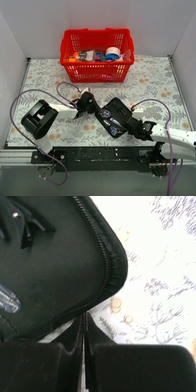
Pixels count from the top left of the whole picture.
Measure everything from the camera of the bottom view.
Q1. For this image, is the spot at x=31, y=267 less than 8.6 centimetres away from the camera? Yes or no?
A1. no

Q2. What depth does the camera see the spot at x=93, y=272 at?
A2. 13.7 centimetres

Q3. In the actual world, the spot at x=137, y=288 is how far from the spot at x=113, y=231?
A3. 5.5 centimetres

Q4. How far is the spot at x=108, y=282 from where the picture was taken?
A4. 14.0 centimetres

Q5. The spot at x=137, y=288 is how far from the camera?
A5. 15.0 centimetres

